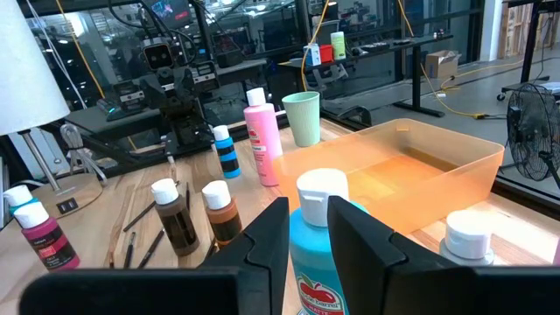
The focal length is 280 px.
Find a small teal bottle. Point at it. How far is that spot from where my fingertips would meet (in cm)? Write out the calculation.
Where the fingertips would meet: at (312, 205), depth ≈ 10.9 cm
Small teal bottle: at (224, 141), depth ≈ 52.3 cm
Forward = object depth − fingertip depth = 52.3 − 10.9 = 41.4 cm
Right of the fingertips ≈ -12.3 cm
Down from the fingertips ≈ -4.9 cm
Distance = √(forward² + right² + down²) = √(41.4² + (-12.3)² + (-4.9)²) = 43.5 cm
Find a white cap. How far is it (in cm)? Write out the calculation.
Pixel: (321, 183)
Opposite edges: (300, 201), (348, 192)
Size in the image = √((348 − 300)² + (201 − 192)²) = 49 px
True size ≈ 2.5 cm
Depth = focal length × true size ÷ size in the image = 280 × 2.5 ÷ 49 = 14.3 cm
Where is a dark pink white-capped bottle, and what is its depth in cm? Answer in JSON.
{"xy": [41, 231], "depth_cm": 34.6}
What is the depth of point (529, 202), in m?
0.33
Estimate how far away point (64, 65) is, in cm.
263.3
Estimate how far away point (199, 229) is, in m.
0.41
